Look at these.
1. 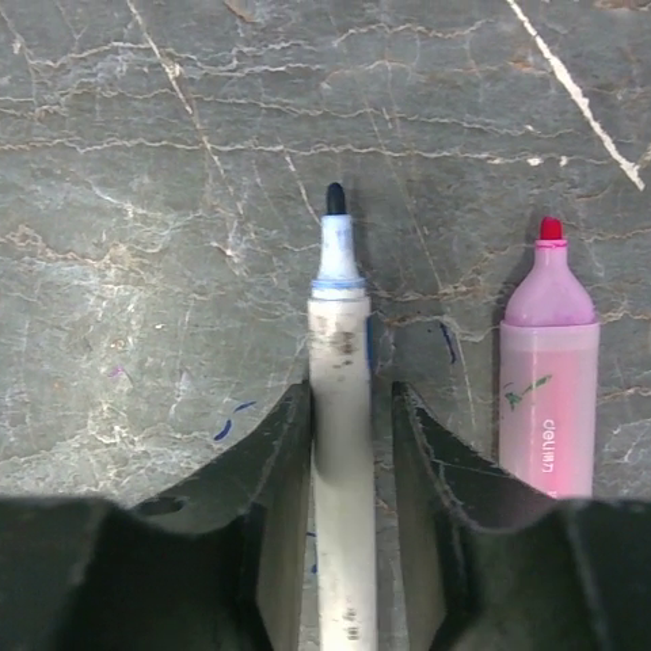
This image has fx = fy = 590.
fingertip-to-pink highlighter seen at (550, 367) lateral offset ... right 4.7 centimeters
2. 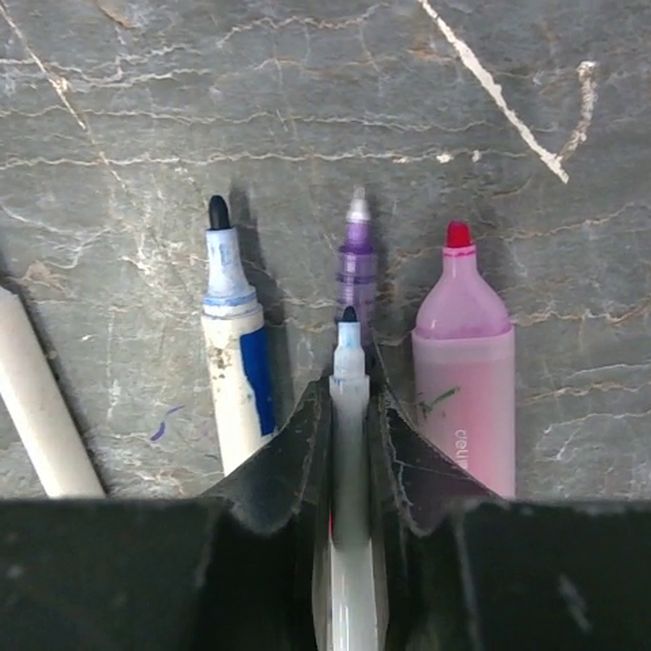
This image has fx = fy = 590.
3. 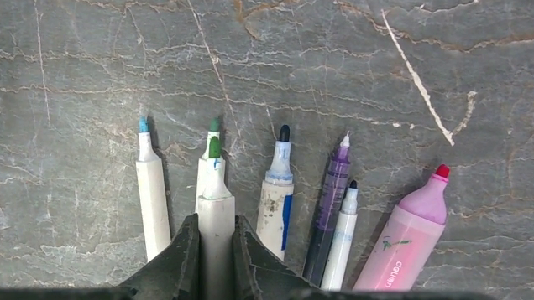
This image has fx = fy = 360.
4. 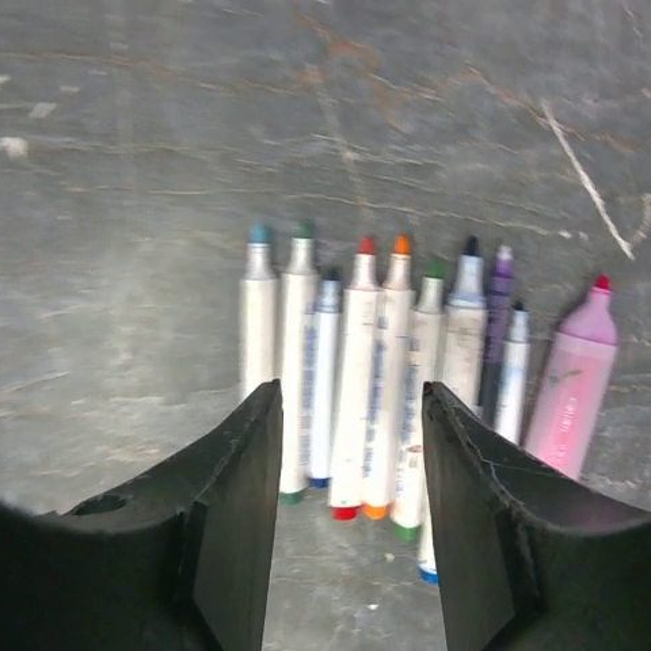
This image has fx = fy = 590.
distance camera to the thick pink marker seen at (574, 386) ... 22.3 centimeters
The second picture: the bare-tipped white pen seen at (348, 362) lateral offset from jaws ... left 0.1 centimeters
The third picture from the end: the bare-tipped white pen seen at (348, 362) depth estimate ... 13.3 centimeters
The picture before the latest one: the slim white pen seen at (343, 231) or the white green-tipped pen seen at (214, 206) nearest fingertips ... the white green-tipped pen
